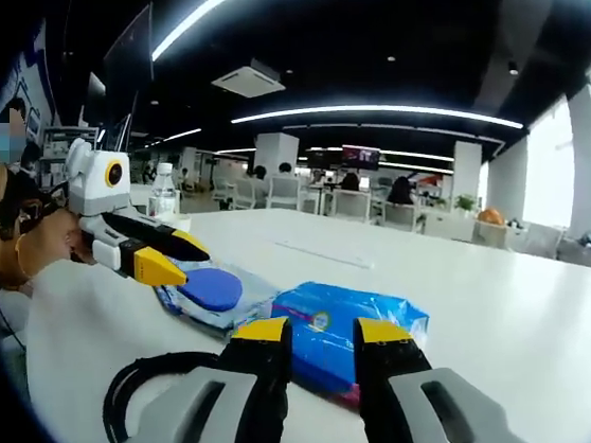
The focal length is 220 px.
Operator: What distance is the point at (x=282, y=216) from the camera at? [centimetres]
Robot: The point at (x=282, y=216) sits about 106 centimetres away.
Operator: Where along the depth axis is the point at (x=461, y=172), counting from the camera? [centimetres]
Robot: I'd say 392 centimetres.
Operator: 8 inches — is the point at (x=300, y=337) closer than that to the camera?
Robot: Yes.
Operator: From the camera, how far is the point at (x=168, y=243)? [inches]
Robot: The depth is 8 inches.
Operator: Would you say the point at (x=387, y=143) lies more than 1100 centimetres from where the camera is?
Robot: No.
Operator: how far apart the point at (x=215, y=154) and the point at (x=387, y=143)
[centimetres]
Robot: 415 centimetres or so.
